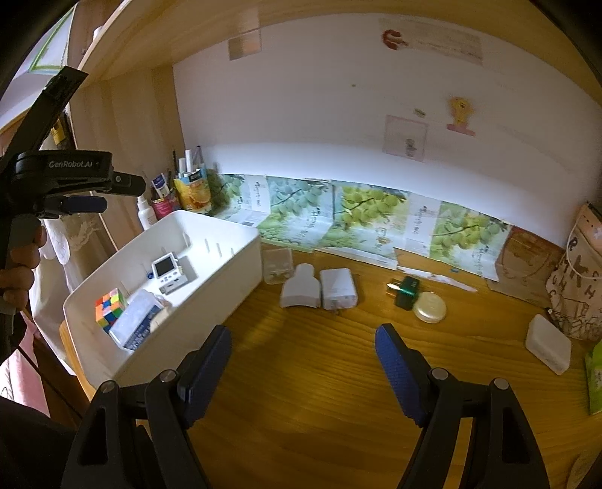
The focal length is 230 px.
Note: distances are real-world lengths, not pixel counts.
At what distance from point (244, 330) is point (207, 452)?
172mm

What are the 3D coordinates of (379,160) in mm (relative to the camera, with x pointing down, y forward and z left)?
(-184, 362, -131)

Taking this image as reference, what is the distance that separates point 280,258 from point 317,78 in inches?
12.86

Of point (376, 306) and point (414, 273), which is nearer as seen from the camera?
point (376, 306)

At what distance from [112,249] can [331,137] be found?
0.617 meters

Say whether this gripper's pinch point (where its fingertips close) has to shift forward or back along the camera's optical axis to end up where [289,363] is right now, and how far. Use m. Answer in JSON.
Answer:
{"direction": "forward", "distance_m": 0.132}

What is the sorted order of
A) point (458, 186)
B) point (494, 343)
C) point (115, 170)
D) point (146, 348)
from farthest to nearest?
point (115, 170), point (458, 186), point (494, 343), point (146, 348)

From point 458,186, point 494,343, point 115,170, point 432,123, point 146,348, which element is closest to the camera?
point 146,348

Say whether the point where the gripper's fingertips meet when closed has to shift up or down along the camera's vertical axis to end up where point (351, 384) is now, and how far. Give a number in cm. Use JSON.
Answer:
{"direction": "down", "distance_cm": 9.8}

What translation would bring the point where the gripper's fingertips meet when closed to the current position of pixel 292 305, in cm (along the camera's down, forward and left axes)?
(1.9, 19.3, 1.8)

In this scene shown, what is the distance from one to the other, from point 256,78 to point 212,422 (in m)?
0.563

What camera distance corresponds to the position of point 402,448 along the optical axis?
169 millimetres

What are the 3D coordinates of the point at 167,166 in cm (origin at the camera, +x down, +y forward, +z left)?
(-25.9, 48.8, 35.7)

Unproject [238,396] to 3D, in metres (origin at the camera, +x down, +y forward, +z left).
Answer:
(0.149, 0.229, 0.076)

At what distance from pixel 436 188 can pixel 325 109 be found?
0.238 m

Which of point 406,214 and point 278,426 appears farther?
point 406,214

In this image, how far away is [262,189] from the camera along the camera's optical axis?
51.1 cm

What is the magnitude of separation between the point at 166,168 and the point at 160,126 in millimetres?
118

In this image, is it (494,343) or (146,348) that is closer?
(146,348)

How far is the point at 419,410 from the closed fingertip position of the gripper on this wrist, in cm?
8.0

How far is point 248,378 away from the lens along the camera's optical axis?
9.71 inches

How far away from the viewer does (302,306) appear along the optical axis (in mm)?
328

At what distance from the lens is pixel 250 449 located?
0.180 m

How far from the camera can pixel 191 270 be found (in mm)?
399

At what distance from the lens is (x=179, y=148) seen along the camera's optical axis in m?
0.503

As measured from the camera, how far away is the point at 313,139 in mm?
388

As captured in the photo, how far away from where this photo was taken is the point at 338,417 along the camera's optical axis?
20.6cm
